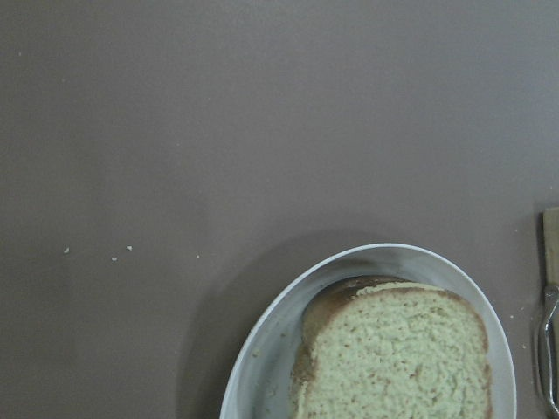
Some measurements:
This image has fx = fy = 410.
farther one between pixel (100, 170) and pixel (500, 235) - Pixel (500, 235).
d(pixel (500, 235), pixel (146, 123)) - 267 mm.
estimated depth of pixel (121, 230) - 209 mm.
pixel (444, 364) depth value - 219 mm.
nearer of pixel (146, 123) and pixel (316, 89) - Pixel (146, 123).
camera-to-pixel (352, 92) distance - 268 mm.
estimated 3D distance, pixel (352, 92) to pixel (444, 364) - 173 mm.
